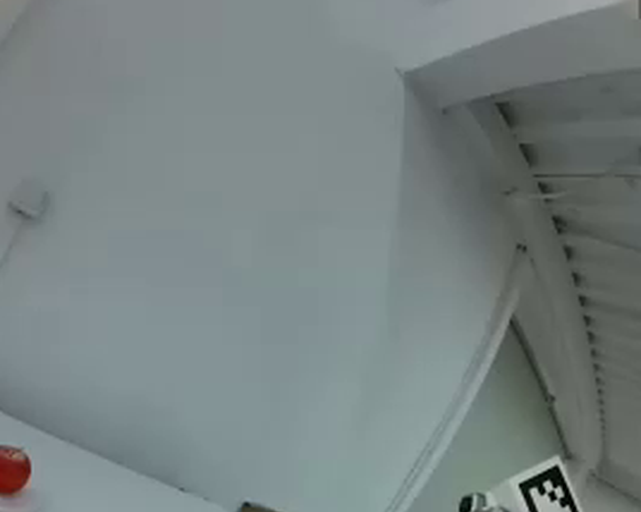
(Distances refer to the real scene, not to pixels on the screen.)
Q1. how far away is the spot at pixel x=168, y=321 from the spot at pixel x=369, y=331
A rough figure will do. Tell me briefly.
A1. ~78 cm

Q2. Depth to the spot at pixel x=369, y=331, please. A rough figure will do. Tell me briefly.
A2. Roughly 141 cm.

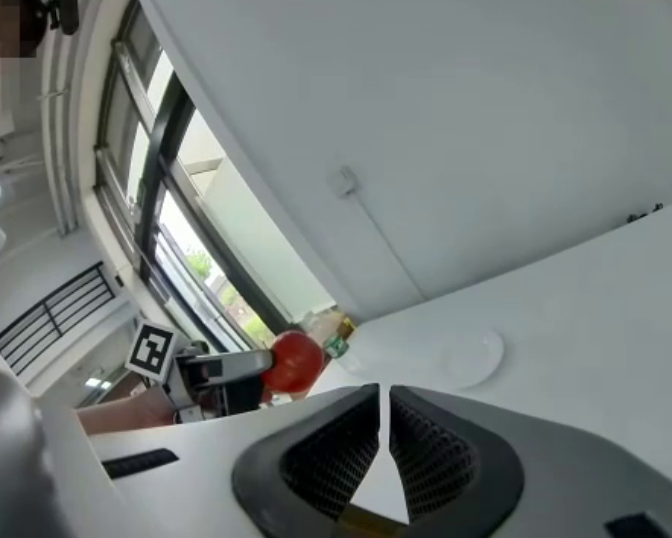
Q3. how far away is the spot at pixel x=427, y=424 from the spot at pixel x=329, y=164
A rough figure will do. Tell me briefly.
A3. ~83 cm

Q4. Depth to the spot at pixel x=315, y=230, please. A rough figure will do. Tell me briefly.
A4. Roughly 92 cm.

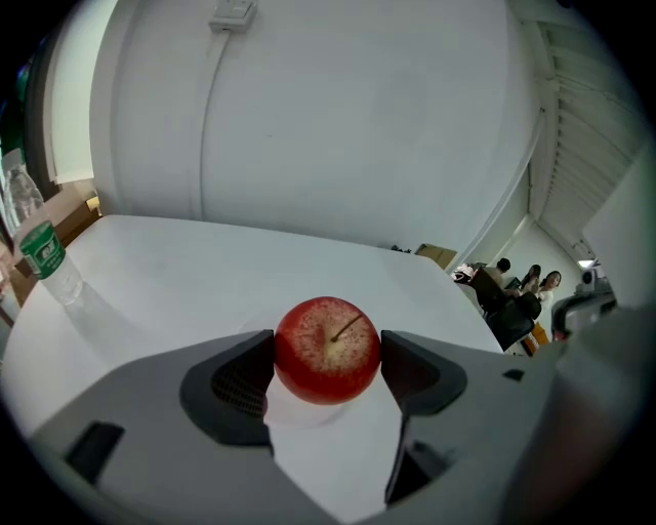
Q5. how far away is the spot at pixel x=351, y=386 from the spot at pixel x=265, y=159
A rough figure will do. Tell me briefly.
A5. ~46 cm

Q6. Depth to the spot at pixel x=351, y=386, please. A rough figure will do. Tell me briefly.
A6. Roughly 7 cm.

